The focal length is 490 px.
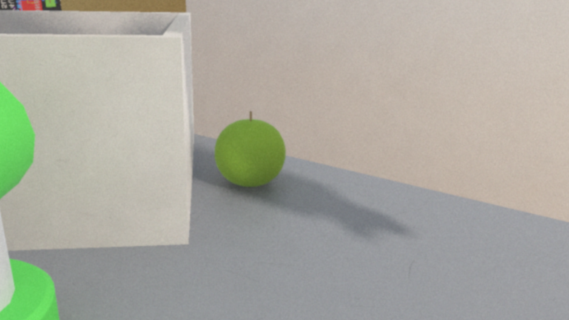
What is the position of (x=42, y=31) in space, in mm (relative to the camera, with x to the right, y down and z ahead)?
(-302, -160, 594)

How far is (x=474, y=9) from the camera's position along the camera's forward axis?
31.16 inches

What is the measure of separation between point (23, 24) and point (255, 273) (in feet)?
1.474

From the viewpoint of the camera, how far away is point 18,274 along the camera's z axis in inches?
11.58

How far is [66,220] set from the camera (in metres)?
0.383

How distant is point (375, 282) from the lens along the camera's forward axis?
367 millimetres

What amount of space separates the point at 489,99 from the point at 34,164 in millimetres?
700

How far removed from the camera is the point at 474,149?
0.849m

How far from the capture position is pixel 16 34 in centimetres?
33.9

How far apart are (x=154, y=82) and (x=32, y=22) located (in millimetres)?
335

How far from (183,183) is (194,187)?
0.134m

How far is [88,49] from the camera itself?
1.124ft

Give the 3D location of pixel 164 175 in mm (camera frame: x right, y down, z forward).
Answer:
(-96, 13, 384)

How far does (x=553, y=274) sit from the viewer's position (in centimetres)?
39.1

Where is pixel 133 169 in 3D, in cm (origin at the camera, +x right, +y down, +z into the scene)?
(-11.9, 0.8, 37.8)

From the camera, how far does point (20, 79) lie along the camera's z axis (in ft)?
1.122
